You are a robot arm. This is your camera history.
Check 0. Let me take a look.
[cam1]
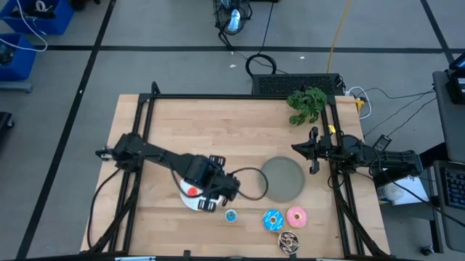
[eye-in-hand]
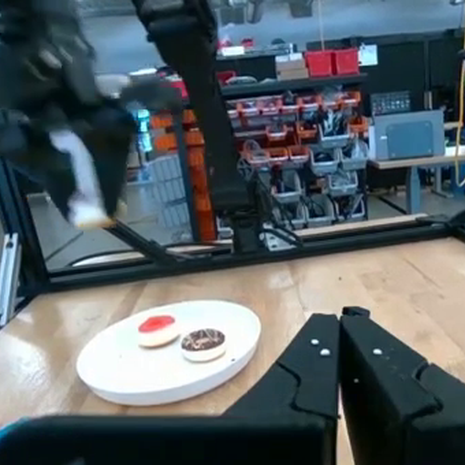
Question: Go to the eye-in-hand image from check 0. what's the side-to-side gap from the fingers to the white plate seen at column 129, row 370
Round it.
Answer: left 18 cm

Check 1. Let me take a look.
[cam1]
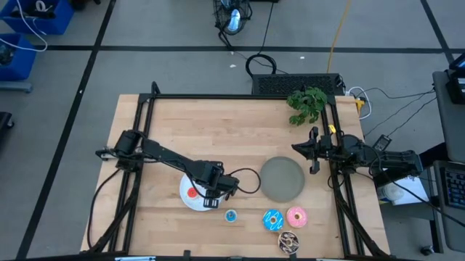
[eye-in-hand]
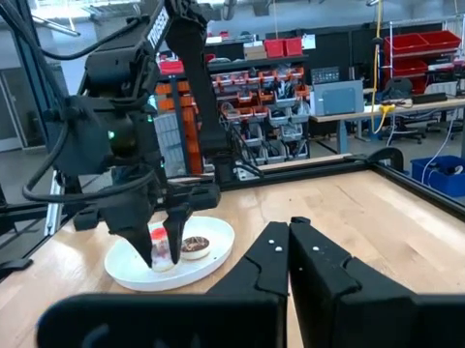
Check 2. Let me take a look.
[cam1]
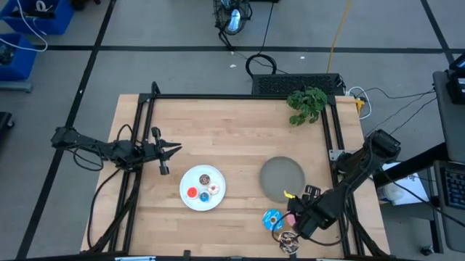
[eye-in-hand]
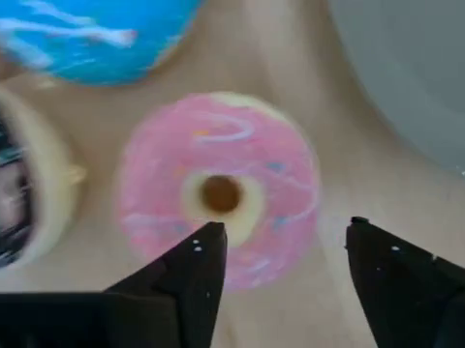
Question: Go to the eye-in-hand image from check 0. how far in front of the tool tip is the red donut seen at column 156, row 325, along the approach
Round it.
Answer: 35 cm

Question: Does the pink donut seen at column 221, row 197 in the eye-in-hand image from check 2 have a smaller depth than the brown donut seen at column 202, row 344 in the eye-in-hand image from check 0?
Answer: yep

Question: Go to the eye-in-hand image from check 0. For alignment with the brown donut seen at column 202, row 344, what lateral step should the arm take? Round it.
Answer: left 11 cm

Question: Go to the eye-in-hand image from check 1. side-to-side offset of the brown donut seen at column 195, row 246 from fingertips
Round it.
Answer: left 10 cm

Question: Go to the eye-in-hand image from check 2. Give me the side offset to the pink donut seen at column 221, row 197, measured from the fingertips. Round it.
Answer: left 3 cm

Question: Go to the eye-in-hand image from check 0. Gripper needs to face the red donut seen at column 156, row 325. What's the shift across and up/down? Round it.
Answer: left 17 cm / down 21 cm

